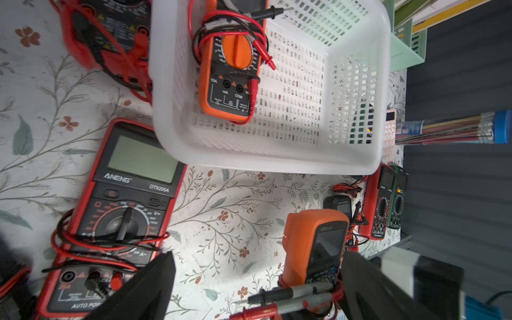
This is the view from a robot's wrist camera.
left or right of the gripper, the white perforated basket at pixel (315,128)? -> right
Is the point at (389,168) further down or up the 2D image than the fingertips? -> up
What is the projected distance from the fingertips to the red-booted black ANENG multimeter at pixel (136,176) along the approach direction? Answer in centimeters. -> 10.3 centimeters
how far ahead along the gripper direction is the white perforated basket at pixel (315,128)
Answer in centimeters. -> 29.3 centimeters
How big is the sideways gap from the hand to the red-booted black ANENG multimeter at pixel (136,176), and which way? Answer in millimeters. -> 129 millimeters left
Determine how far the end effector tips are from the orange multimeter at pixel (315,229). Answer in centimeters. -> 11.7 centimeters
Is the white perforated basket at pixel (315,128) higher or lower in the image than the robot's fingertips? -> higher
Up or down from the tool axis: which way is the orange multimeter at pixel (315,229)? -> down
